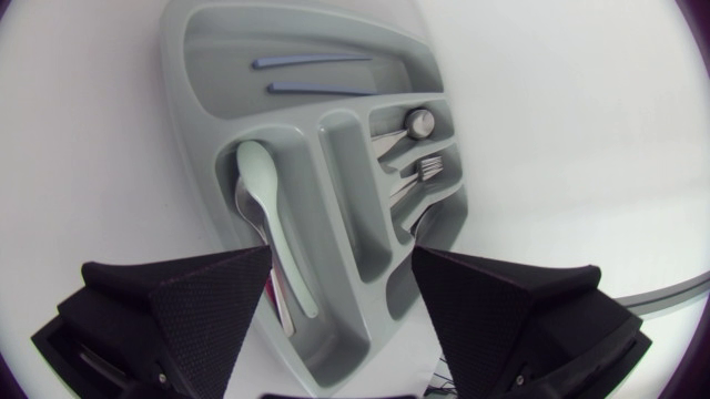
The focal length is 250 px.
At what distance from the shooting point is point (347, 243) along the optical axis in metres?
0.162

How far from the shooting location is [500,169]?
1.856 ft

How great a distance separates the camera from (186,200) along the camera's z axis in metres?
0.122

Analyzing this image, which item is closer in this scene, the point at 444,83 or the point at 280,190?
the point at 280,190

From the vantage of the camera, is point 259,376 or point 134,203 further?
point 259,376

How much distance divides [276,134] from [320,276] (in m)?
0.106

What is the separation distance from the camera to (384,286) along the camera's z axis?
189 mm

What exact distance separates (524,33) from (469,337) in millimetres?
651

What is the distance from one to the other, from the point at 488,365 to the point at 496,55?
0.641 m

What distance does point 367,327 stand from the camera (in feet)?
0.572

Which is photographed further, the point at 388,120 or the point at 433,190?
the point at 433,190

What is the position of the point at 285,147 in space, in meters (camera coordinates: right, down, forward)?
(-0.036, -0.023, 0.148)

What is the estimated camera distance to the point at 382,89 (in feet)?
0.985

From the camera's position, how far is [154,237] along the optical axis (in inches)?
4.10

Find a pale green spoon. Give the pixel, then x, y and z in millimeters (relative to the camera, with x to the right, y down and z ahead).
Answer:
[263,190], at (-45, 2, 135)

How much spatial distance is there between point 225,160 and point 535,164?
662mm

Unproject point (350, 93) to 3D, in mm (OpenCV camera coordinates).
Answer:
(5, -94, 243)

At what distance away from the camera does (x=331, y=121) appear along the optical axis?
0.167m
